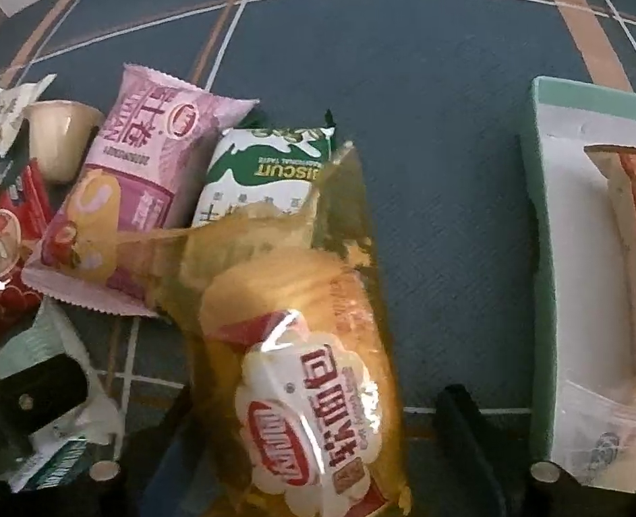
Between the point at (558, 334) and the point at (152, 312), the one that lies farther from the camera is the point at (152, 312).
The depth of the point at (9, 247) is 5.6 inches.
Between the point at (79, 156) and the point at (142, 234), the one that lies farther from the camera is the point at (79, 156).
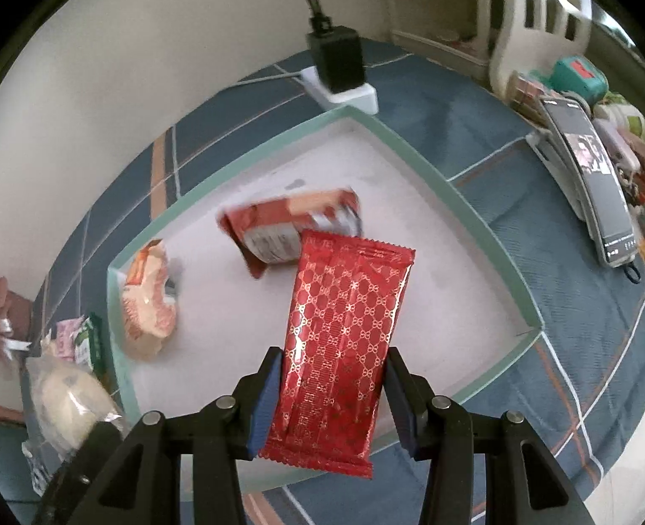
Between the point at (246, 474) and the point at (313, 471), the one that lies farther from the camera is the point at (246, 474).
The depth of the point at (145, 395) is 6.6 inches.
Between the point at (515, 174) and the point at (298, 275), the one that lies farther from the camera is the point at (515, 174).
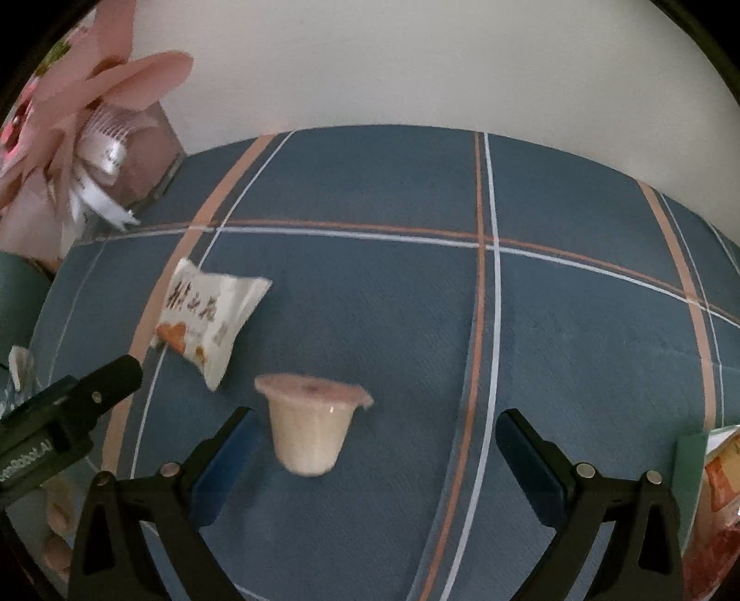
Between the point at (269, 222) and the point at (404, 305), the one that lies farther from the camera is the point at (269, 222).
The depth of the point at (285, 382) is 4.5 inches.
Between the point at (517, 244) and the point at (171, 134), the one that lies farther from the camera is the point at (171, 134).
